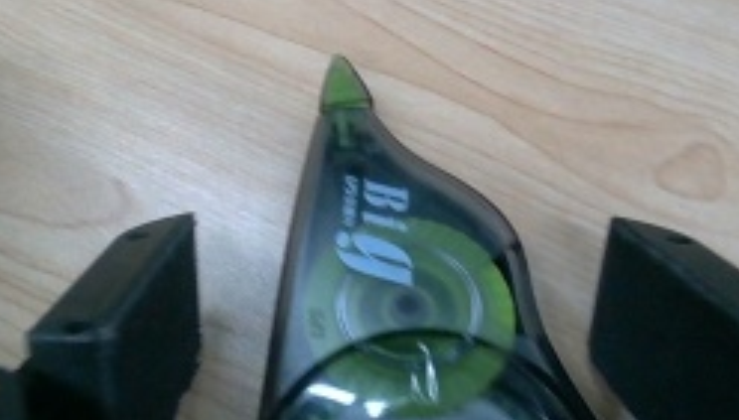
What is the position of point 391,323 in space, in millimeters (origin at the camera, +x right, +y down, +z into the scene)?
(3, 16, 92)

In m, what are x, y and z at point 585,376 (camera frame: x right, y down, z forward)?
(0.032, 0.025, 0.099)

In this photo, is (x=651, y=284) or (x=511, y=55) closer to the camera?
(x=651, y=284)

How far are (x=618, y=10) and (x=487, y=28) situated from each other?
30mm

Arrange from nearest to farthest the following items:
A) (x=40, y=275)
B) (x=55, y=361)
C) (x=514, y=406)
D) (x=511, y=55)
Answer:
(x=55, y=361)
(x=514, y=406)
(x=40, y=275)
(x=511, y=55)

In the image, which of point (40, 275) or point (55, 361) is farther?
point (40, 275)

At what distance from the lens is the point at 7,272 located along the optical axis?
109 millimetres

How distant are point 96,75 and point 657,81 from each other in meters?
0.116

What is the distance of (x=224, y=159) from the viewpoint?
123 mm

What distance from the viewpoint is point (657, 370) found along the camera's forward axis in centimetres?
7.9

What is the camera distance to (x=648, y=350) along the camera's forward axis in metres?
0.081

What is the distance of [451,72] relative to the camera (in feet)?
0.448

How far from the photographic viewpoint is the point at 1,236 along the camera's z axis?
112 millimetres

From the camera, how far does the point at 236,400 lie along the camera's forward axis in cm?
9.9

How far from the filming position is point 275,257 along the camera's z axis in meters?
0.113

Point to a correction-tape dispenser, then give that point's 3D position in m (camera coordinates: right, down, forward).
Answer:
(418, 400), at (0.006, 0.026, 0.086)

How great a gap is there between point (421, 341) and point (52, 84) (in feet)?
0.309
